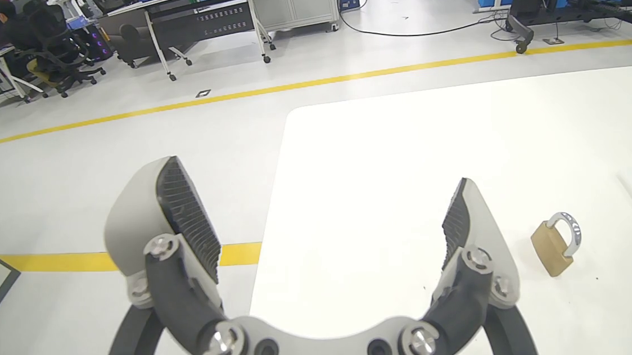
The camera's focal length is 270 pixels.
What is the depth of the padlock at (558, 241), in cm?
23.2
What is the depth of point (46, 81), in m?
3.141
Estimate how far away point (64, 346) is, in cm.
97.3
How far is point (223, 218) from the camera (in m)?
1.311
